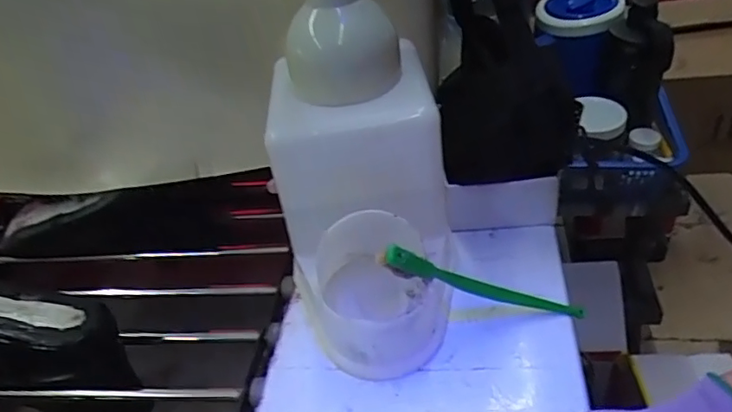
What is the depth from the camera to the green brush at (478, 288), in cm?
43.5
